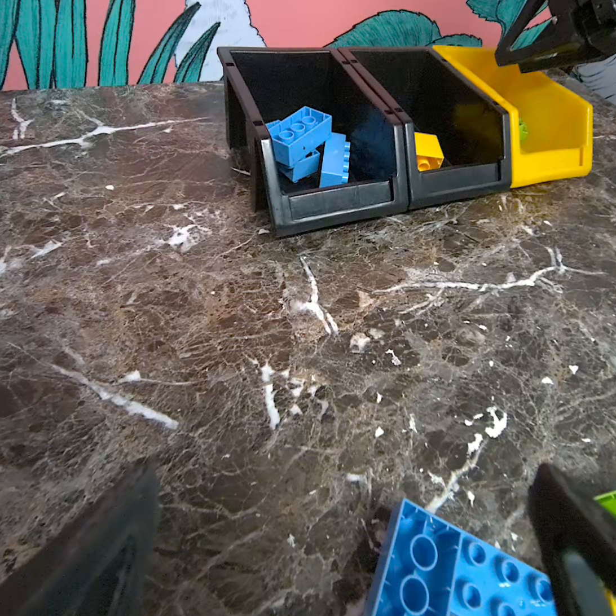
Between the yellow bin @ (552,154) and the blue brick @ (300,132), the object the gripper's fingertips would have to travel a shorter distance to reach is the blue brick.
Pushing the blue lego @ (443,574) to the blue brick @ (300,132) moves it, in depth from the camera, farther
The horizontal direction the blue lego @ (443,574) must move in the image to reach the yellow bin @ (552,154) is right.
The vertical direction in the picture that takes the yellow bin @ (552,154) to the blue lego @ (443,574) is down.
